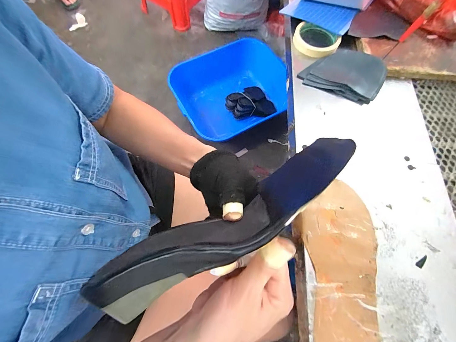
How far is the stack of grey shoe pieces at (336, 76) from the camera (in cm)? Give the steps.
Edges: (301, 70), (375, 97)
Physical span ~ 15.1 cm
Span in the image = sqrt((375 - 301)**2 + (97 - 70)**2) = 79 px
Focal length ~ 210 px
Distance = focal length * physical span / span in the image = 210 * 15.1 / 79 = 40.1 cm
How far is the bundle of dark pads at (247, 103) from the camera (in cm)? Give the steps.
Edges: (225, 105), (274, 105)
Physical span ~ 27.5 cm
Span in the image = 274 - 225 = 49 px
Distance = focal length * physical span / span in the image = 210 * 27.5 / 49 = 117.9 cm
